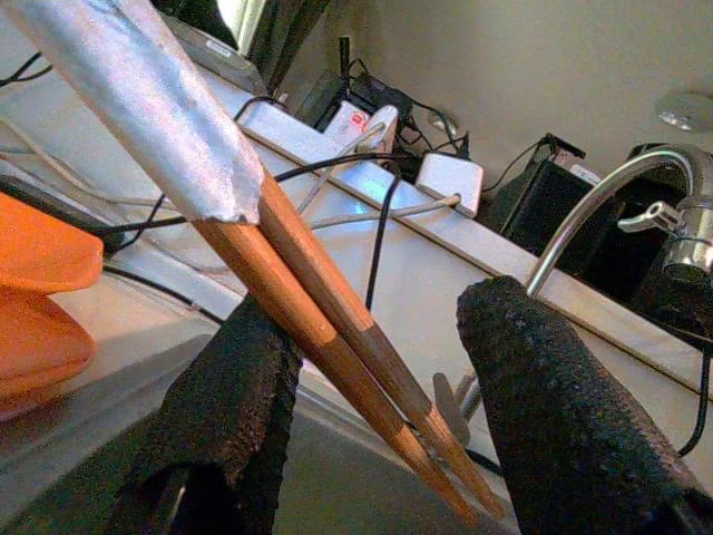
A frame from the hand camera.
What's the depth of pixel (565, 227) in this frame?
17.2 inches.
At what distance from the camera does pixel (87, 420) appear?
8.6 inches.
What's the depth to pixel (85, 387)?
9.7 inches.
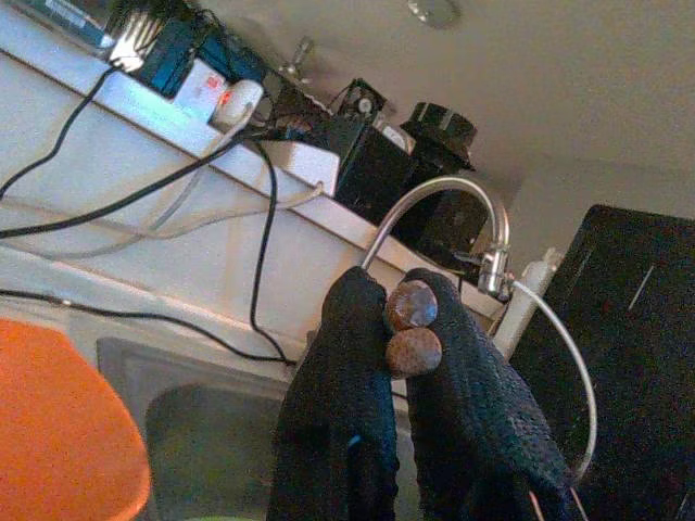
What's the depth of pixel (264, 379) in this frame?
21.2 inches.
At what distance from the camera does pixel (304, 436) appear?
2.5 inches.
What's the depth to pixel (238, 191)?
20.0 inches.
